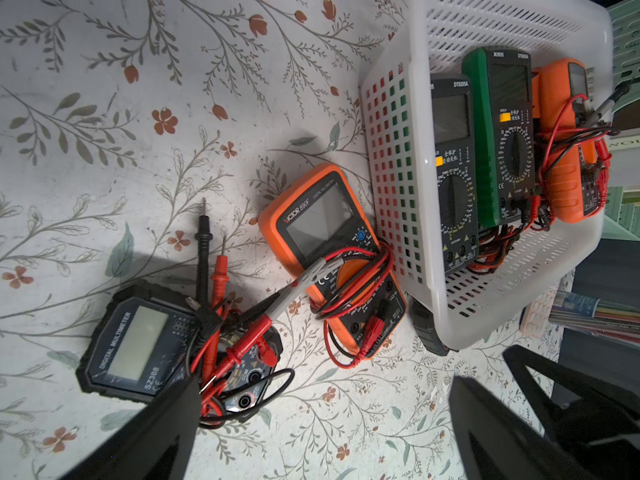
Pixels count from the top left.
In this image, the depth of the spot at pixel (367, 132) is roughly 26.5 centimetres.
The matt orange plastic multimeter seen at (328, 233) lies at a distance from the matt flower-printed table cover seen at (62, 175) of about 17.6 centimetres.
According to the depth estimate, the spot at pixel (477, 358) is 42.7 centimetres from the camera.
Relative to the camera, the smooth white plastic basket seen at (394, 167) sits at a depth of 22.9 centimetres.
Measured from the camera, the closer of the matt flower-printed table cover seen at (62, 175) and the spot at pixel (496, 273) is the matt flower-printed table cover seen at (62, 175).
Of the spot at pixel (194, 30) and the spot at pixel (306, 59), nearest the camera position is the spot at pixel (194, 30).
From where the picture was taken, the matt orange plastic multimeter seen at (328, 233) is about 21.9 centimetres away.
